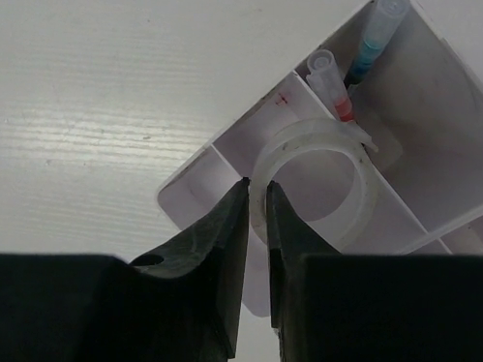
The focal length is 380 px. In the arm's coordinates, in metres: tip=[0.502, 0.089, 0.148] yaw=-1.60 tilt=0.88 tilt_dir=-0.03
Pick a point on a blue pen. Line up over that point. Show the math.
Blue pen: at (375, 44)
Where the gripper would land: (257, 188)
Offset right in the image ≈ 0.048 m
Offset up in the image ≈ 0.060 m
Image right, in the arm's axes = (cos(yaw), sin(yaw)) = (cos(-1.60), sin(-1.60)) = (-0.029, -1.000)
Image up, in the arm's axes = (-sin(yaw), cos(yaw)) = (1.000, -0.029)
Move = offset right * image right + offset up * image up = 0.048 * (-0.029, -1.000) + 0.060 * (1.000, -0.029) = (0.059, -0.050) m
New position = tip + move = (0.502, 0.089) + (0.059, -0.050) = (0.561, 0.039) m
Length of the move = sqrt(0.059^2 + (-0.050)^2) = 0.077 m
Lined up before moving (within 0.02 m)? 0.077 >= 0.02, so no
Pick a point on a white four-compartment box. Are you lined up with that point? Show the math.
White four-compartment box: at (457, 135)
Where the gripper would land: (257, 188)
Offset right in the image ≈ 0.096 m
Offset up in the image ≈ 0.024 m
Image right, in the arm's axes = (cos(yaw), sin(yaw)) = (cos(-1.60), sin(-1.60)) = (-0.029, -1.000)
Image up, in the arm's axes = (-sin(yaw), cos(yaw)) = (1.000, -0.029)
Move = offset right * image right + offset up * image up = 0.096 * (-0.029, -1.000) + 0.024 * (1.000, -0.029) = (0.021, -0.097) m
New position = tip + move = (0.502, 0.089) + (0.021, -0.097) = (0.523, -0.008) m
Length of the move = sqrt(0.021^2 + (-0.097)^2) = 0.099 m
Lined up (within 0.02 m)? 0.099 >= 0.02, so no
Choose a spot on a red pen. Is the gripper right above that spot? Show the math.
Red pen: at (334, 93)
Where the gripper would land: (257, 188)
Offset right in the image ≈ 0.033 m
Offset up in the image ≈ 0.041 m
Image right, in the arm's axes = (cos(yaw), sin(yaw)) = (cos(-1.60), sin(-1.60)) = (-0.029, -1.000)
Image up, in the arm's axes = (-sin(yaw), cos(yaw)) = (1.000, -0.029)
Move = offset right * image right + offset up * image up = 0.033 * (-0.029, -1.000) + 0.041 * (1.000, -0.029) = (0.040, -0.034) m
New position = tip + move = (0.502, 0.089) + (0.040, -0.034) = (0.542, 0.055) m
Length of the move = sqrt(0.040^2 + (-0.034)^2) = 0.052 m
Lined up (within 0.02 m)? 0.052 >= 0.02, so no
